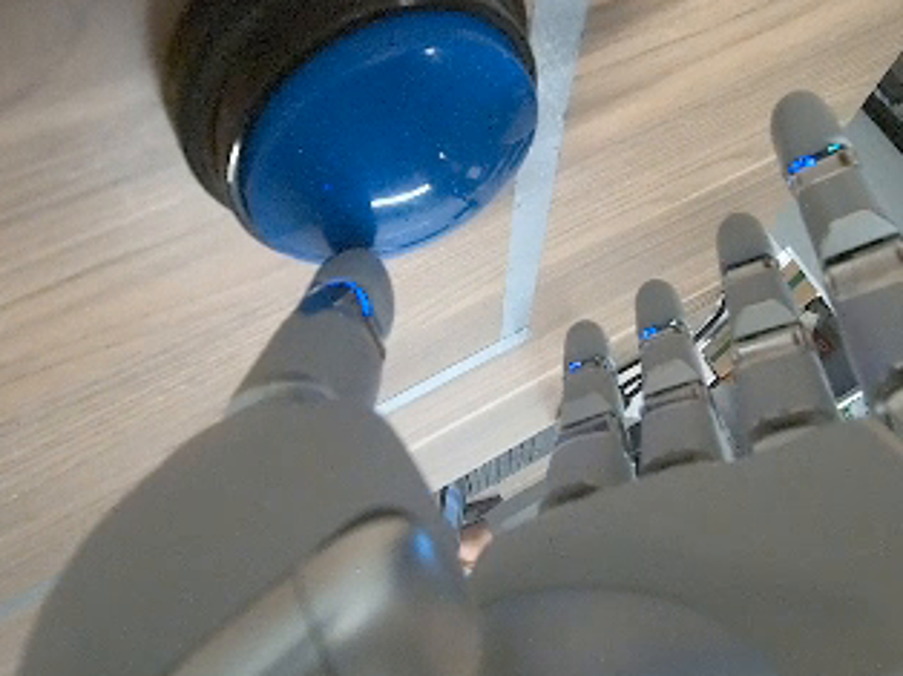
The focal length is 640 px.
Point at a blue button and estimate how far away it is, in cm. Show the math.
Location: (389, 139)
Edges: (245, 208), (525, 68)
Apparent size = √((525 − 245)² + (208 − 68)²) = 313 px
Actual size ≈ 6.6 cm
Distance = focal length × actual size ÷ apparent size = 640 × 6.6 ÷ 313 = 13.5 cm
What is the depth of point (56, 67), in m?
0.124
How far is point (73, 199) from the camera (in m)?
0.150
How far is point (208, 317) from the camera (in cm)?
21.2
